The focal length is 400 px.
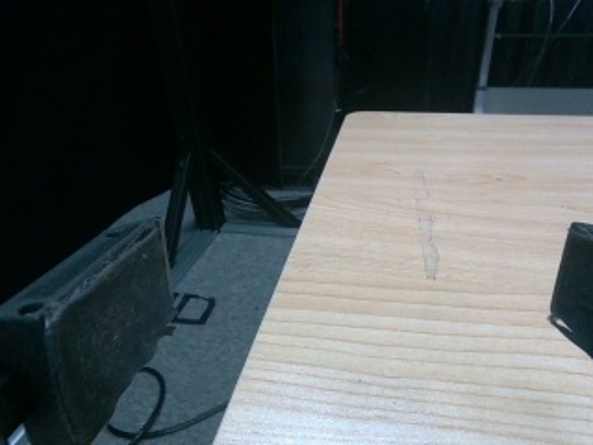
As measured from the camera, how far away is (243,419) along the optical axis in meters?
0.158

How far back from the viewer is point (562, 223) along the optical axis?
0.255m

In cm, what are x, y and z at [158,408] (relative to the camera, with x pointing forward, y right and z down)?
(77.7, -26.0, 35.3)

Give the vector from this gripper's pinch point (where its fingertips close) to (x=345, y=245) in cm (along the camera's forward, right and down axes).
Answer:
(14.1, 1.4, 0.7)

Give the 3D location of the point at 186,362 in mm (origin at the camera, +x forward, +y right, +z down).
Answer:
(876, -234, 299)

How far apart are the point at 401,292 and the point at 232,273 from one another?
0.965 meters

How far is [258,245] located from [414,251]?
1031 millimetres

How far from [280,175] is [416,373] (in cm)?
128.8

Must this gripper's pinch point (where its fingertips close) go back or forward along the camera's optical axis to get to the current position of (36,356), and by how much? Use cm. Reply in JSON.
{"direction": "back", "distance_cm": 5.3}

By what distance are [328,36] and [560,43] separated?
0.694m

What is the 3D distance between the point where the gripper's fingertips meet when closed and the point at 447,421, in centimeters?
8.6

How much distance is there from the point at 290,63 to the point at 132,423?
1.038m

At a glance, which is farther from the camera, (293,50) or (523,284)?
(293,50)

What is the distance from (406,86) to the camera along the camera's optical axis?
1.258 meters

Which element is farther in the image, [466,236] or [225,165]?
[225,165]

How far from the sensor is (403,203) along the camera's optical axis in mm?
294

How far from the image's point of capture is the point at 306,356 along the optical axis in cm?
18.1

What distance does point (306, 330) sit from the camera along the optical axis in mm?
195

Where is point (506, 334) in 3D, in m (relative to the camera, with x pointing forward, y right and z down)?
(0.181, 0.098, 0.052)

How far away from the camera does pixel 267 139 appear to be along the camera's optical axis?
137.2cm

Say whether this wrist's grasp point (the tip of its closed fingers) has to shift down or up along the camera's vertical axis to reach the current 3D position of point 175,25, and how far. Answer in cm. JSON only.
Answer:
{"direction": "up", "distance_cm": 45.6}

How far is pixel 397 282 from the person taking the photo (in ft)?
0.719

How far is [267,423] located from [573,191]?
0.914ft

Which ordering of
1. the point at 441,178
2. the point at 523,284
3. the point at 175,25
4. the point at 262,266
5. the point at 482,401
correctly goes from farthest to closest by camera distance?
the point at 262,266 → the point at 175,25 → the point at 441,178 → the point at 523,284 → the point at 482,401

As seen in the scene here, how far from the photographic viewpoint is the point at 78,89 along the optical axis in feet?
3.052

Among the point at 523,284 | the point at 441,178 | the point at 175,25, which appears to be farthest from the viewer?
the point at 175,25
